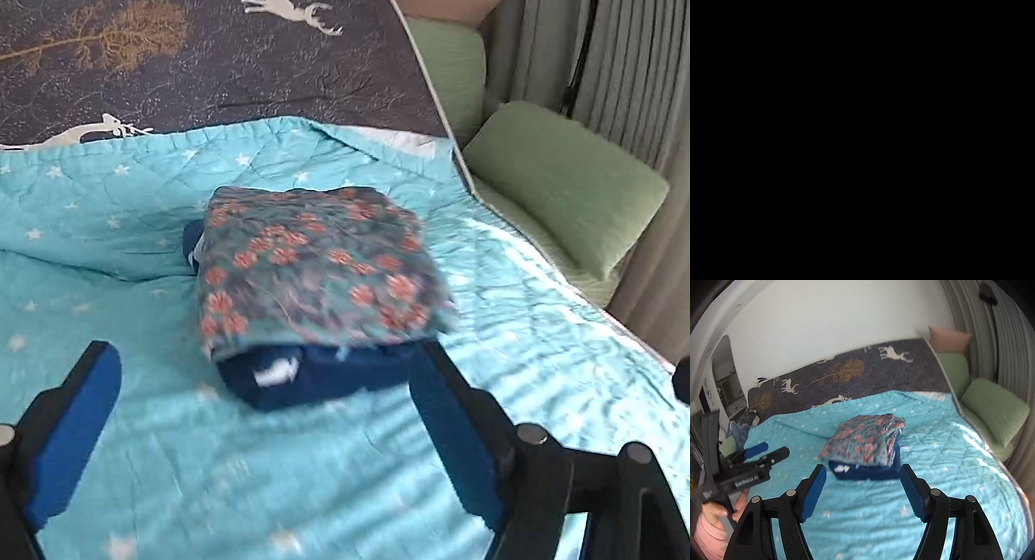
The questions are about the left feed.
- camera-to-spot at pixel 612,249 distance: 82.9cm
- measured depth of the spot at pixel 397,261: 36.7cm
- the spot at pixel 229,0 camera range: 83.4cm
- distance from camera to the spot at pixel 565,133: 97.9cm
